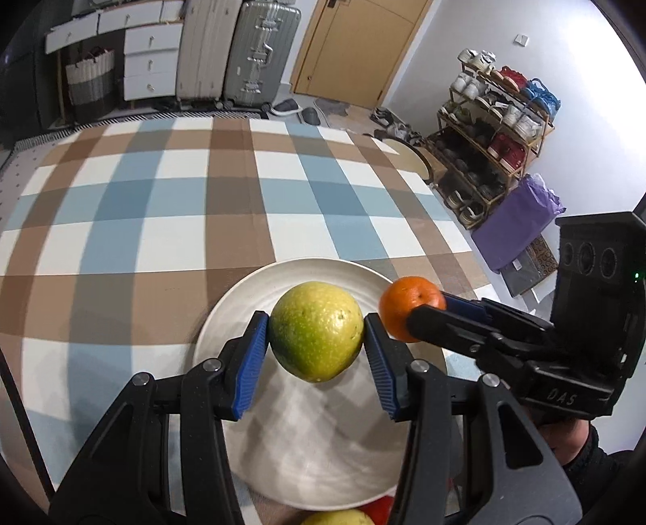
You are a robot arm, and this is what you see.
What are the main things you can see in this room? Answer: Fruit, plate, checked tablecloth, suitcases, drawers, door, shoes, shoe rack, purple bag
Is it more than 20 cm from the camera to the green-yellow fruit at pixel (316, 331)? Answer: no
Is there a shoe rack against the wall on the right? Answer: Yes, there is.
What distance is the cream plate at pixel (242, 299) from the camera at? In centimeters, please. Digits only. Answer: 19.8
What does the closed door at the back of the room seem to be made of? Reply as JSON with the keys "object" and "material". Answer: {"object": "door", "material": "wood"}
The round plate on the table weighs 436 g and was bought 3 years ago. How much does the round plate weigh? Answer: 436 g
